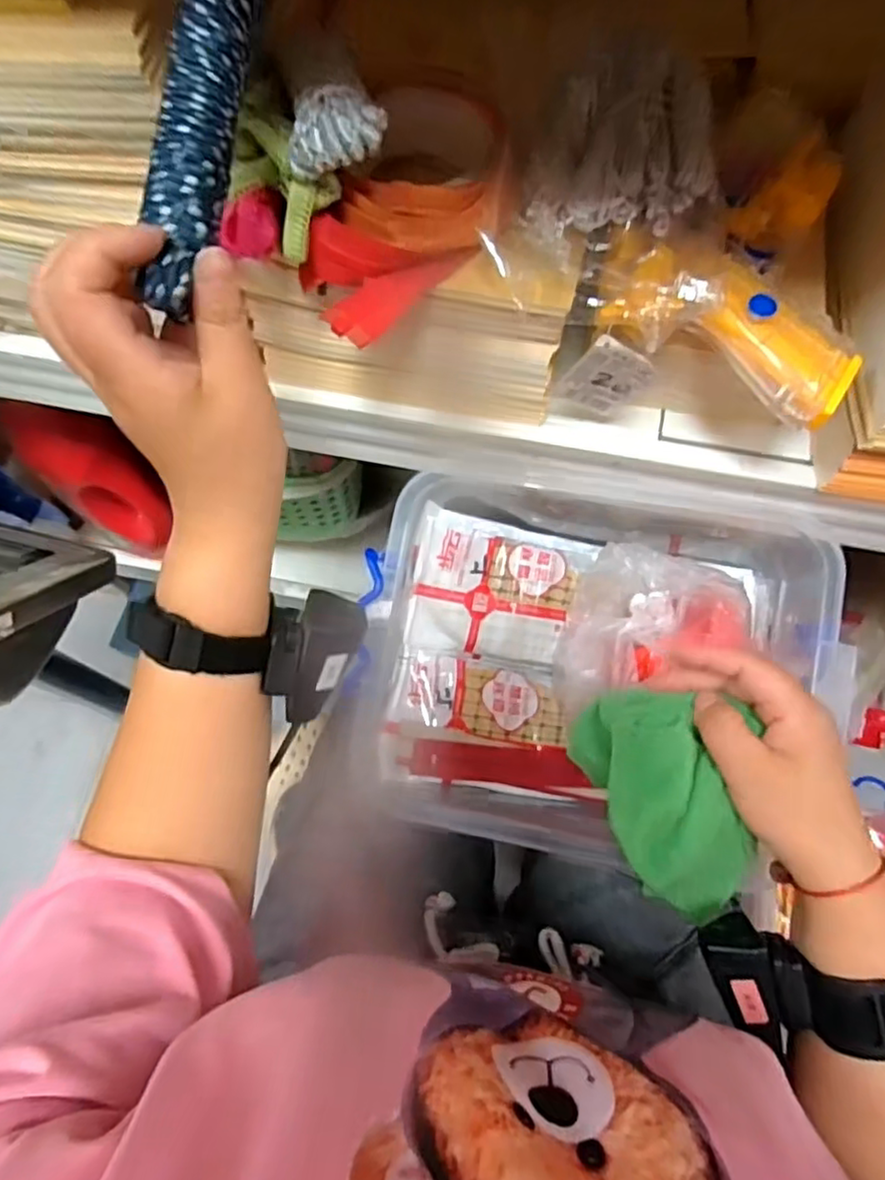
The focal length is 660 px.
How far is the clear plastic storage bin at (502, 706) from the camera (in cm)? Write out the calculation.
Edge pixels: (373, 669), (850, 669)
Actual size ≈ 34.9 cm
Size in pixels = 850 - 373 = 477 px
Depth = focal length * actual size / size in pixels = 660 * 34.9 / 477 = 48.3 cm
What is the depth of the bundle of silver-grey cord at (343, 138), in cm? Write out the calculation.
Edge pixels: (291, 130), (386, 130)
Actual size ≈ 4.4 cm
Size in pixels = 386 - 291 = 95 px
Depth = focal length * actual size / size in pixels = 660 * 4.4 / 95 = 30.6 cm
